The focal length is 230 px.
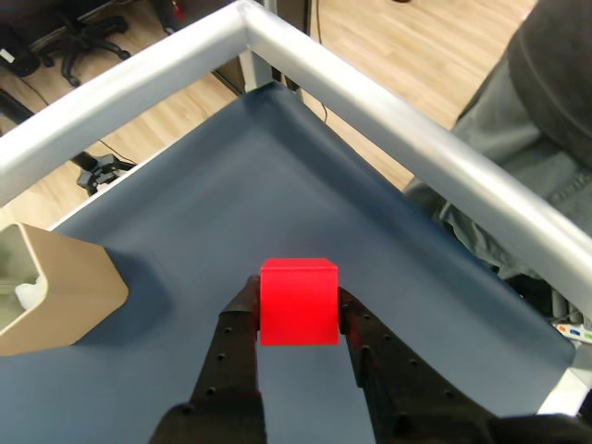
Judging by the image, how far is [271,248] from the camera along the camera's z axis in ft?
0.73

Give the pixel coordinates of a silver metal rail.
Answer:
(388,121)

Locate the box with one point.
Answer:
(55, 291)
